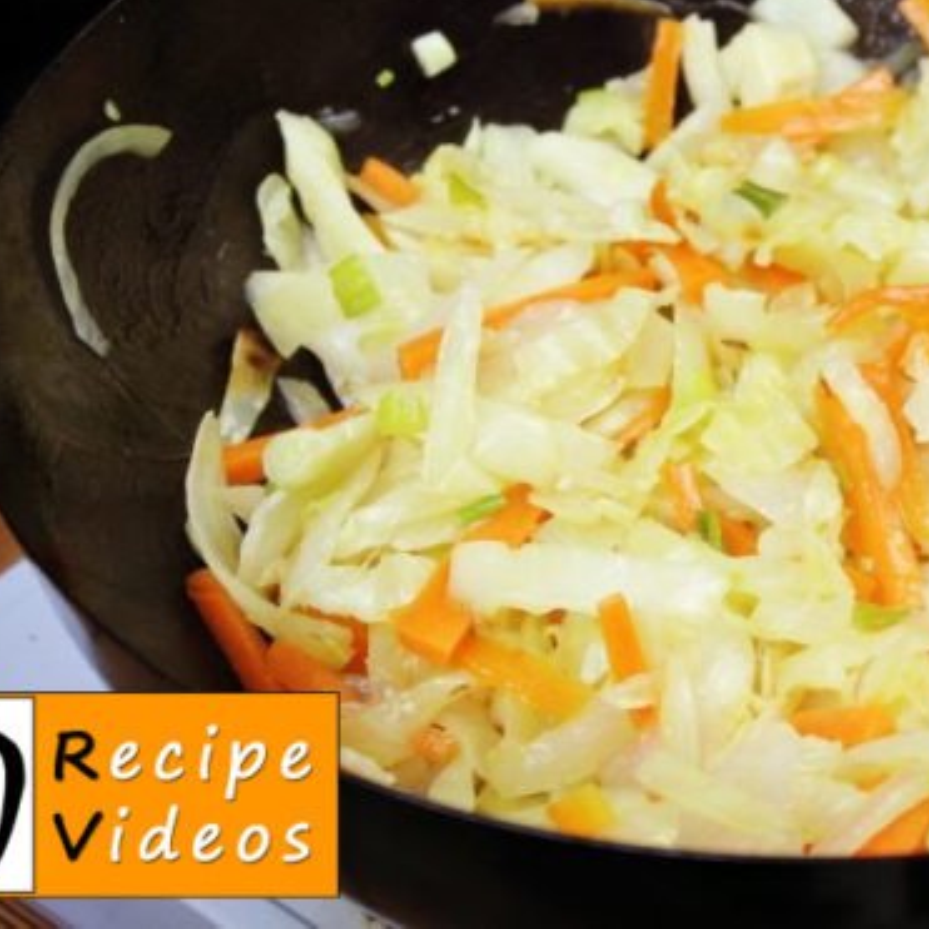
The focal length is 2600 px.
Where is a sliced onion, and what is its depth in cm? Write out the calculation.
Position in the image: (66, 196)
Opposite edges: (76, 336), (113, 126)
Apparent size = √((113 − 76)² + (336 − 126)²) = 213 px
Actual size ≈ 4.0 cm
Distance = focal length × actual size / apparent size = 2600 × 4.0 / 213 = 48.8 cm
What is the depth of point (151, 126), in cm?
49.5
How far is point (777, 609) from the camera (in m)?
0.439
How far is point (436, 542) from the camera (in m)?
0.462
